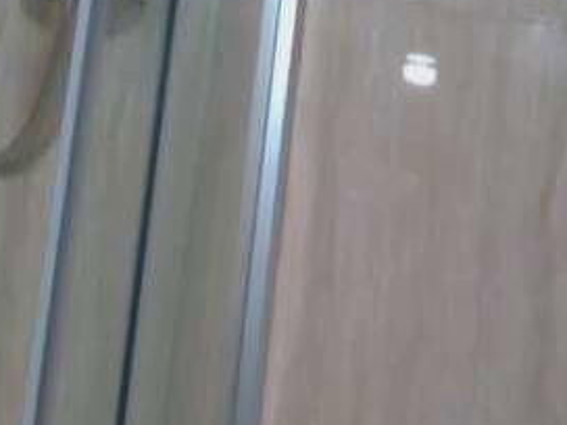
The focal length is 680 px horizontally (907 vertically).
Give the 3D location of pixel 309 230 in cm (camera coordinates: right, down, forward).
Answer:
(2.9, 1.6, 72.8)

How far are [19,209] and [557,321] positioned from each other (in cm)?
58.0

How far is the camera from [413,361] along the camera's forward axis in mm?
691

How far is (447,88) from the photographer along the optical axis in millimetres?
724

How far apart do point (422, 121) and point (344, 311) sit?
174 millimetres

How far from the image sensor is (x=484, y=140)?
71.0cm

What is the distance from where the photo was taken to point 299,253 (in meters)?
0.73

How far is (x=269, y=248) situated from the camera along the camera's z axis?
663 millimetres

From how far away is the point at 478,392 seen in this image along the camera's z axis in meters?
0.68

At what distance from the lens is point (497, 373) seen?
67.4cm

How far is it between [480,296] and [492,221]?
6.1cm

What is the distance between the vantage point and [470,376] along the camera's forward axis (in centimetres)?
67.9

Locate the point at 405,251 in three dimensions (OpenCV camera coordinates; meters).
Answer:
(0.129, 0.031, 0.708)

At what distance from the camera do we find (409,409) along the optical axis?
2.247 ft

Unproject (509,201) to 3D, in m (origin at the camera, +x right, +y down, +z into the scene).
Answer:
(0.238, -0.009, 0.697)

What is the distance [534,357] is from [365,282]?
0.18 meters

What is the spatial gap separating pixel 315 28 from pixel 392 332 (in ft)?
0.86
